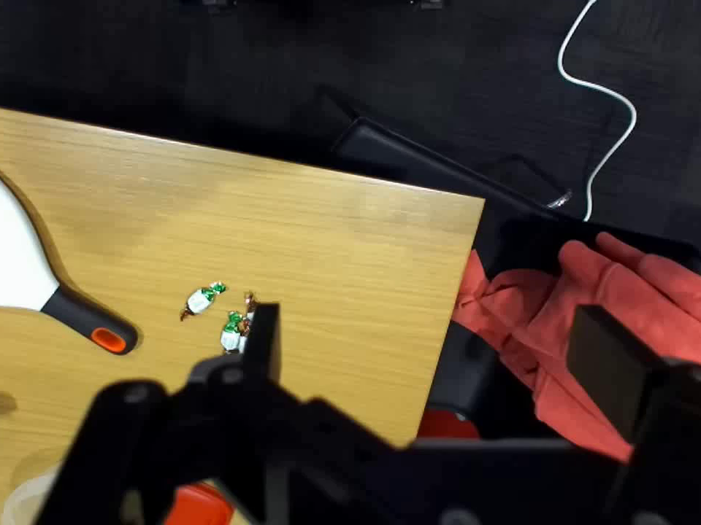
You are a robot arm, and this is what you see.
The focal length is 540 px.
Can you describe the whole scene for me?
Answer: A light wood-grain tabletop holds some small candies in shiny green, white and brown wrappers, and a white utensil or pan with a black and orange handle at the left edge. To the right, a crumpled red cloth rests on something black, and a white cable runs across the dark surface at the top. Dark gripper parts cover much of the bottom of the view, with a bit of a red object and a pale translucent one showing near the lower left.
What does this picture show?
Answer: A black gripper reaches over the corner of a light wood table with a few wrapped candies on it, next to a dark area where a red cloth lies.
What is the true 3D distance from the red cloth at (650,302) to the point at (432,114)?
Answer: 75.3 centimeters
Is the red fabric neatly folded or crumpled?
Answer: Crumpled
